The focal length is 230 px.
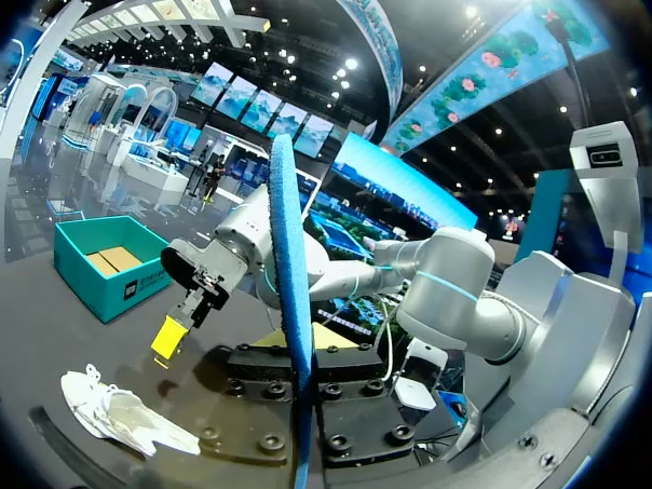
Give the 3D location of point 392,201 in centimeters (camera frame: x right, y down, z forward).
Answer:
(68.9, -44.3, 227.0)

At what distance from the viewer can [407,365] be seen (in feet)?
4.837

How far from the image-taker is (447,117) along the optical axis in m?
3.932

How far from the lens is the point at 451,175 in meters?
6.309

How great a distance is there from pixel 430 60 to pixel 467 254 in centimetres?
493.4

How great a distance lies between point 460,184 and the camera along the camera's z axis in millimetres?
6392

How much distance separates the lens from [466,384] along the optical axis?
38.3cm

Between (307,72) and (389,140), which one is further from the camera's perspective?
(389,140)

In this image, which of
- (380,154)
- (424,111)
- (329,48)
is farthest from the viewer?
(424,111)

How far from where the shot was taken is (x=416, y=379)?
4.724ft

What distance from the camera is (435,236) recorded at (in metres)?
0.332

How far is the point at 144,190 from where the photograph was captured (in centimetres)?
347.8

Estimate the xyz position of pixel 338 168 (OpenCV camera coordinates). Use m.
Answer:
(0.127, -0.746, 2.175)

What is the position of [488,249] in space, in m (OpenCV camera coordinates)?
(0.246, 0.009, 0.282)

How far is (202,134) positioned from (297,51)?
361.7cm

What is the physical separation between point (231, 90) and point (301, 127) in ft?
8.519

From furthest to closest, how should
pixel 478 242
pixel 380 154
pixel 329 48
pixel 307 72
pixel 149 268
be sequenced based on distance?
1. pixel 307 72
2. pixel 329 48
3. pixel 380 154
4. pixel 149 268
5. pixel 478 242

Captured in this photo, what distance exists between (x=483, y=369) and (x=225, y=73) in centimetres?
796.9

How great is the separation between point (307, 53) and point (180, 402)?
19.922 ft

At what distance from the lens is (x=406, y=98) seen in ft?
14.677

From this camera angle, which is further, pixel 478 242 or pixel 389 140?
pixel 389 140

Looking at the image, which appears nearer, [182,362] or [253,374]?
[253,374]

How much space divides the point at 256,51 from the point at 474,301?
699.8 cm
